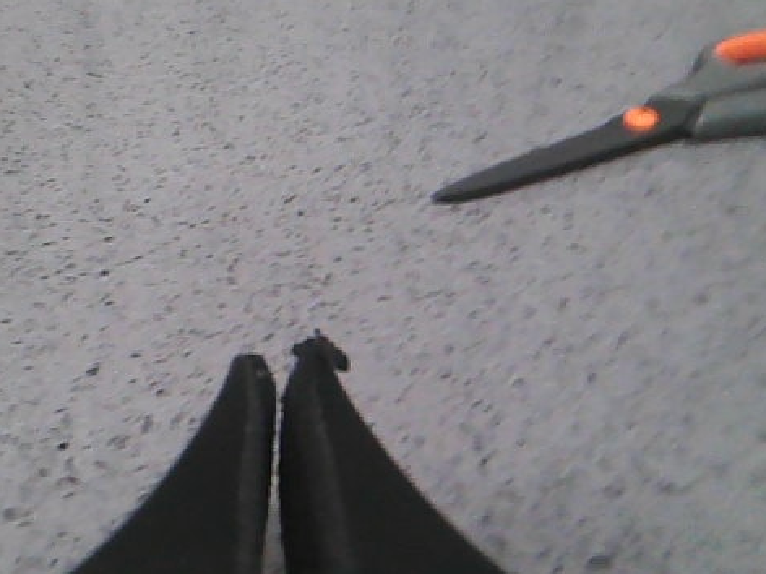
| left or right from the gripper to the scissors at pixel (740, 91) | right |
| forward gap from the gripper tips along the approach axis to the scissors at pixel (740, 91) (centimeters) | 17.0 |
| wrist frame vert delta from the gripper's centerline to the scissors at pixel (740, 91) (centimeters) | 0.5 up |
